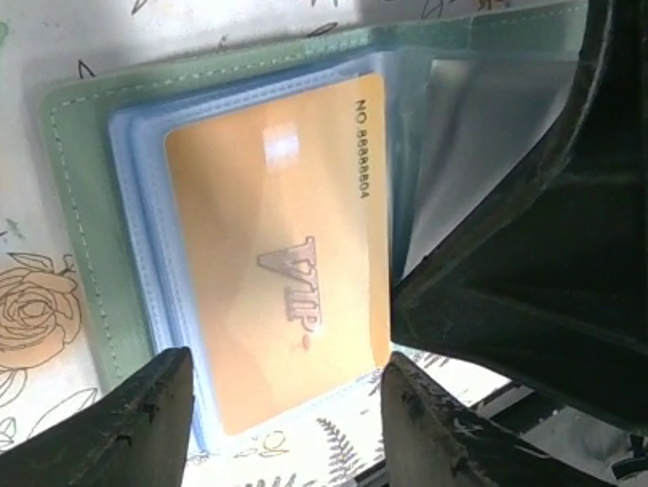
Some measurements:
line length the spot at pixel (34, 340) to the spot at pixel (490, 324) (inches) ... 4.3
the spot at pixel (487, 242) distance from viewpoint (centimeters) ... 16.0
